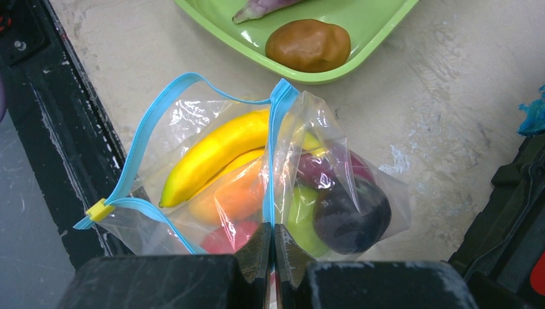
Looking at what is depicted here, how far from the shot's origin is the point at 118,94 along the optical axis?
1.240 feet

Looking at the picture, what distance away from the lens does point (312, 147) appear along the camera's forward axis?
20.8cm

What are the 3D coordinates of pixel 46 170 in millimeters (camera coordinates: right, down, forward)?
(-311, 17, 371)

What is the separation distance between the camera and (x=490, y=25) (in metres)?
0.316

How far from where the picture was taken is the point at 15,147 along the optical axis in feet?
1.254

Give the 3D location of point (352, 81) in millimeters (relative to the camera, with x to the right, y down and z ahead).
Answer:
(90, -91, 333)

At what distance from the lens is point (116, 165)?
0.363 metres

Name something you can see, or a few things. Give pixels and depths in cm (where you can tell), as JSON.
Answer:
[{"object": "apple", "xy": [224, 238]}, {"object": "bag", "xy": [301, 129]}, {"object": "pear", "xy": [301, 215], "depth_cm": 21.7}, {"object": "banana", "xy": [218, 154], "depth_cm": 27.3}]

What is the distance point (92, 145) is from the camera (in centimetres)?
37.0

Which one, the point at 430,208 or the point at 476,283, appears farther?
the point at 430,208

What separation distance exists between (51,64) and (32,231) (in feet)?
0.761

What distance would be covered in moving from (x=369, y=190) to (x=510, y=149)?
0.668 ft

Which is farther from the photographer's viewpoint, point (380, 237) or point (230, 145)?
point (230, 145)

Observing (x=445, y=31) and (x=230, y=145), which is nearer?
(x=230, y=145)

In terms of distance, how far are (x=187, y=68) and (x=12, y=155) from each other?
274mm

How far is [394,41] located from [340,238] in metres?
0.251

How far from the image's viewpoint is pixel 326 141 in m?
0.208

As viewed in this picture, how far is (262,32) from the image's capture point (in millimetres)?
352
